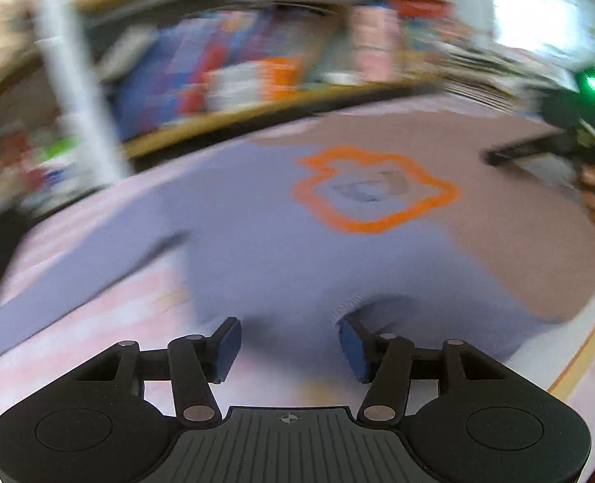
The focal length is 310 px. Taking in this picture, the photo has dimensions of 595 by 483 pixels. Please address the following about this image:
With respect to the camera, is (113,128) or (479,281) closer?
(479,281)

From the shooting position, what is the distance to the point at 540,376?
5.26 inches

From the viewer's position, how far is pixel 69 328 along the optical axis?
224 mm

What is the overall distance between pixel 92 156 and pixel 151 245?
0.894ft

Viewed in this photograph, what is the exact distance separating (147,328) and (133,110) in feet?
1.451

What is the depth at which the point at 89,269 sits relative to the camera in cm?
29.0

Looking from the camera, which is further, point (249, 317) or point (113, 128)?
point (113, 128)

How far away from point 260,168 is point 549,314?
13.43 inches

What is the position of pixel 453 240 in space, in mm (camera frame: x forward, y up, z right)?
(231, 1, 128)

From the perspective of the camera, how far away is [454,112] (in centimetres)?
49.9

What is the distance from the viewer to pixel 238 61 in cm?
50.1

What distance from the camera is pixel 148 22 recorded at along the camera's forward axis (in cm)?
44.2

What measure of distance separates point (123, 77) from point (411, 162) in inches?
19.69

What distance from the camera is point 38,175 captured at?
1.347 ft

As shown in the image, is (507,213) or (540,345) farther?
(507,213)

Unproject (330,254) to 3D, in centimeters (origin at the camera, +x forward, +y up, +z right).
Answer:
(24.1, -1.0, 2.6)

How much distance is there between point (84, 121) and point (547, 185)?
2.156 ft

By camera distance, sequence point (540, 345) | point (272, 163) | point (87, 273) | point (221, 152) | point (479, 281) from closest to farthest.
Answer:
point (540, 345)
point (479, 281)
point (87, 273)
point (272, 163)
point (221, 152)

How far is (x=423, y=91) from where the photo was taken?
601 millimetres

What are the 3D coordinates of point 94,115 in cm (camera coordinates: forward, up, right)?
(37.6, 20.0, -31.5)

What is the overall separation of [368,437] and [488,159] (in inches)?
14.87

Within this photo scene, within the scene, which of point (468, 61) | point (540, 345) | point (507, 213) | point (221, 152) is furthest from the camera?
point (468, 61)

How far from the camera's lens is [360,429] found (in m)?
0.054
